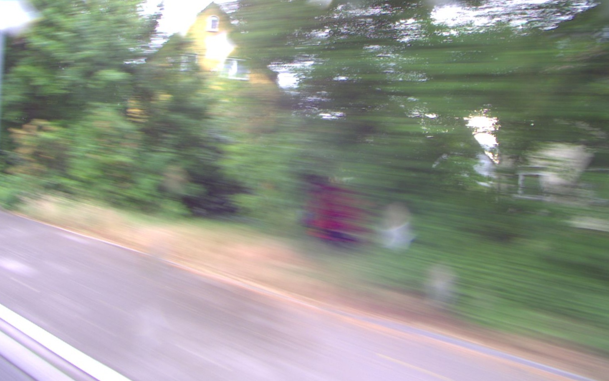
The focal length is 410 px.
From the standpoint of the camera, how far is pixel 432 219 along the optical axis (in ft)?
16.4

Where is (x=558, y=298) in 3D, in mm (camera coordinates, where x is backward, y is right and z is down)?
(-4125, 2516, 1028)

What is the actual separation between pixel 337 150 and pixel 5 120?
914 centimetres

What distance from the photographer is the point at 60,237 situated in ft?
21.6

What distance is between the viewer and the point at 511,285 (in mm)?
4113

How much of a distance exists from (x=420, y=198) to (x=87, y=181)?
704cm

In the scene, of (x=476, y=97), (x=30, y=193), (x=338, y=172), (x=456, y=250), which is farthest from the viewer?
(x=30, y=193)

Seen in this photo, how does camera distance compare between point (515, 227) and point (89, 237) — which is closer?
point (515, 227)

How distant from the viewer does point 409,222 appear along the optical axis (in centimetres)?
493

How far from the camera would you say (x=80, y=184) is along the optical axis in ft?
29.4

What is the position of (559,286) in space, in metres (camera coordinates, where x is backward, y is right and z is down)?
(-4.50, 2.76, 0.99)

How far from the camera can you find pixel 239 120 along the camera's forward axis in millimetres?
5851

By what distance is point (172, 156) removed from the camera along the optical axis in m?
10.9

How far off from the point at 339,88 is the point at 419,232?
1.84m

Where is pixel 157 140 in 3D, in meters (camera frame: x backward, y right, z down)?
(-12.21, -4.39, -1.43)

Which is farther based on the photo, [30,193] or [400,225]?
[30,193]

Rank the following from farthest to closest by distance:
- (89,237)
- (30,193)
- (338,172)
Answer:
(30,193), (89,237), (338,172)

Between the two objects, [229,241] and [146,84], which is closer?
[229,241]

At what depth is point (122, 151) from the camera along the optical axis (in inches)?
356

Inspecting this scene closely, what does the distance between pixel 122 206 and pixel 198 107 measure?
11.0 ft

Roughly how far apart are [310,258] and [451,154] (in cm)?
285

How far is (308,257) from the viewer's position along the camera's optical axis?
7183mm

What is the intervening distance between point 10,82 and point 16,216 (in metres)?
4.55
